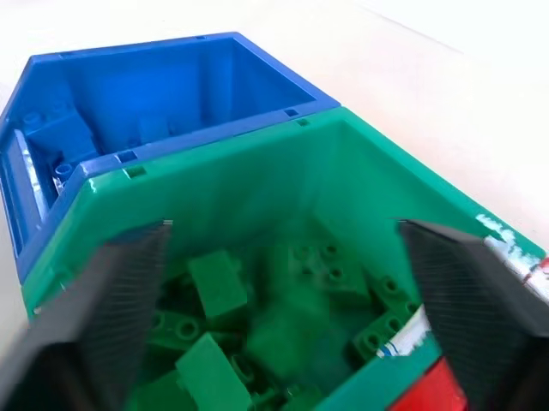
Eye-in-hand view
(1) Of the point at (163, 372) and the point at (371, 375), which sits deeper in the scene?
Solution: The point at (163, 372)
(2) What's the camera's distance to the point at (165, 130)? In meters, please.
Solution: 0.251 metres
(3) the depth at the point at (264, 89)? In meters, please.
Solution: 0.236 metres
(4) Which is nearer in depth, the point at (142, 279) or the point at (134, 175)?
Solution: The point at (142, 279)
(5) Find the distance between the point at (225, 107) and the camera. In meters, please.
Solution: 0.277 metres
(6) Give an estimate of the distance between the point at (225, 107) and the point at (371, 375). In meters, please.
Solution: 0.229 metres
